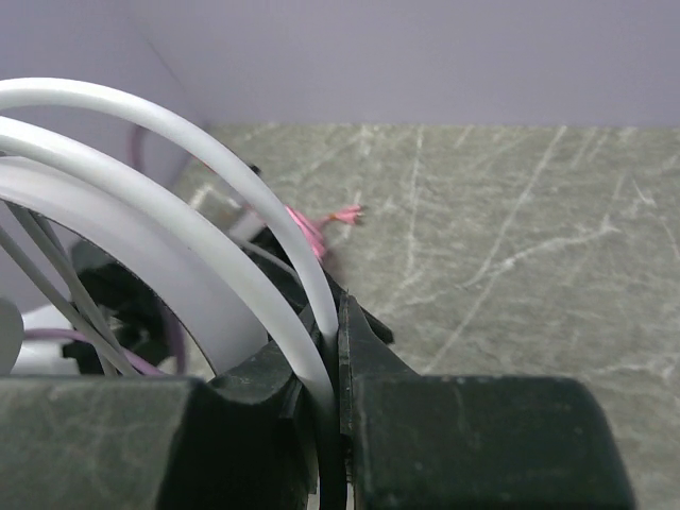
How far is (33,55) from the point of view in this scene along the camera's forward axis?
0.690 meters

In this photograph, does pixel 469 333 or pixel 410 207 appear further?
pixel 410 207

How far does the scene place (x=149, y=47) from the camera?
86.9 centimetres

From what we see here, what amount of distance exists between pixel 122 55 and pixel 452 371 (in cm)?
84.8

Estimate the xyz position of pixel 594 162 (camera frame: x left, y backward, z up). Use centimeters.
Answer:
(-37.5, -62.9, 13.8)

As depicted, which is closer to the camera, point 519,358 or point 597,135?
point 519,358

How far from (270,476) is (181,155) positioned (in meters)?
1.022

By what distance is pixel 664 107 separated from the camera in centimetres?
60.2

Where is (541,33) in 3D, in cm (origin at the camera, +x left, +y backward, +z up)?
(-26.9, -57.4, 30.5)

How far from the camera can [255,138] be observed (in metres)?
0.934

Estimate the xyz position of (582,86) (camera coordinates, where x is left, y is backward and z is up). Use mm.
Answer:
(-351, -619, 249)

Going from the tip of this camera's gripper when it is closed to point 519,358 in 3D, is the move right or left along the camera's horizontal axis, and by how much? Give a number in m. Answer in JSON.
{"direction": "right", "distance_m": 0.219}

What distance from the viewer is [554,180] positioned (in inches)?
25.05

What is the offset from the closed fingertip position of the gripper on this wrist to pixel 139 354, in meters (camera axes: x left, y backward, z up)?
(0.167, -0.195, -0.066)

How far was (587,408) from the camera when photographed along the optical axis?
0.033 m

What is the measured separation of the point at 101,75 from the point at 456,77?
661mm

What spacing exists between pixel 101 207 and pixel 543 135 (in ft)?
2.386

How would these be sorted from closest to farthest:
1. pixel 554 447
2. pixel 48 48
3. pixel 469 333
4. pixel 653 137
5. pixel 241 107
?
pixel 554 447 → pixel 469 333 → pixel 653 137 → pixel 48 48 → pixel 241 107

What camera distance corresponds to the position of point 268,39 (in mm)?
753

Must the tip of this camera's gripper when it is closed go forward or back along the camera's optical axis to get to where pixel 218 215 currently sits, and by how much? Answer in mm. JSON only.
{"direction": "forward", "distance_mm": 133}

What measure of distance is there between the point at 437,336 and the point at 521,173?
29.9cm

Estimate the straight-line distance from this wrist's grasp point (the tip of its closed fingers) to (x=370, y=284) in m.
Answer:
0.498

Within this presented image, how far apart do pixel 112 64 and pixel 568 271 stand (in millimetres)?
888

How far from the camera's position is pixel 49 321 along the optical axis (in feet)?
1.100

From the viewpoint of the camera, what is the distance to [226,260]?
0.079 meters

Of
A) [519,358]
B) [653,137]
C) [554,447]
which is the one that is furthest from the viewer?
[653,137]
